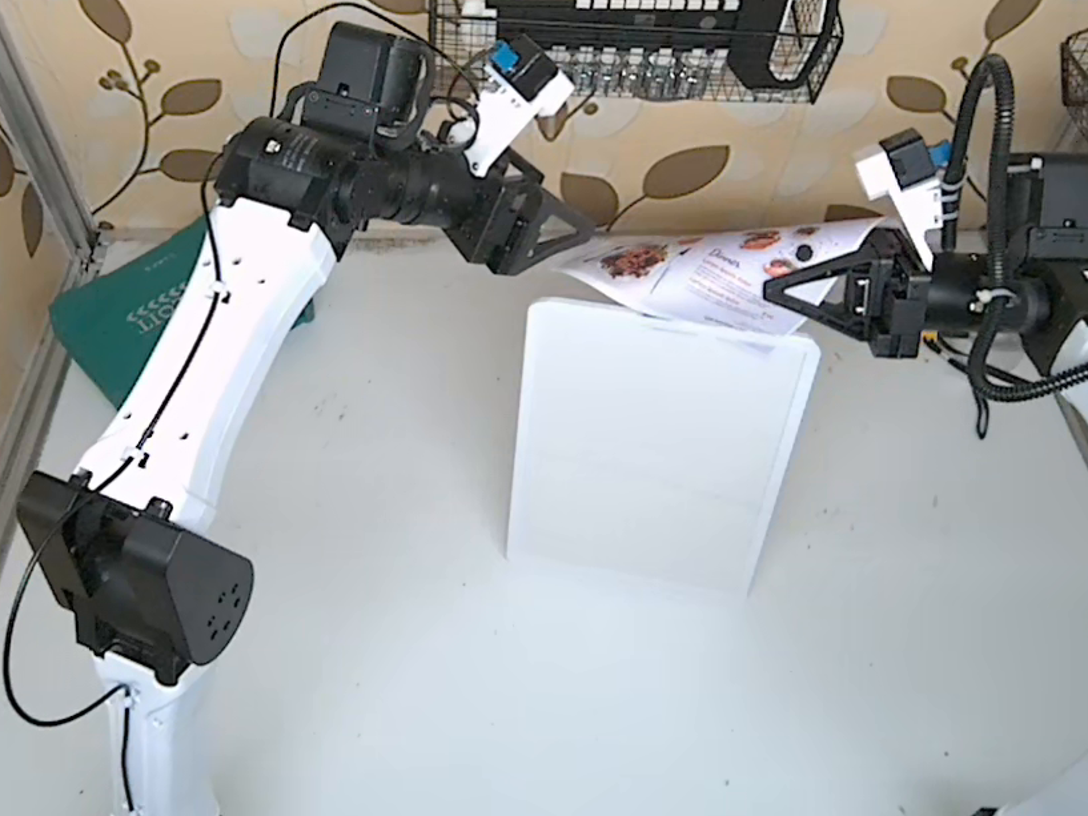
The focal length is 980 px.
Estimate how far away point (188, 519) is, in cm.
50.1
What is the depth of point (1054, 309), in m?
0.594
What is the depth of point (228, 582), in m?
0.543
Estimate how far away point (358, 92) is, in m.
0.599
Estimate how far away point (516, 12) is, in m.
0.858
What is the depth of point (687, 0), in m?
0.840
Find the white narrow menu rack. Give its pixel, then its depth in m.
(606, 408), 0.781 m
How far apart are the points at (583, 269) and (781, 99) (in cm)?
28.7
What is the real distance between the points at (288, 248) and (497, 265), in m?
0.189
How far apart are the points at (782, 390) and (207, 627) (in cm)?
46.8
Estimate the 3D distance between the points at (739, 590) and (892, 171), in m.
0.430
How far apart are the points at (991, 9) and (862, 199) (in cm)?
51.0
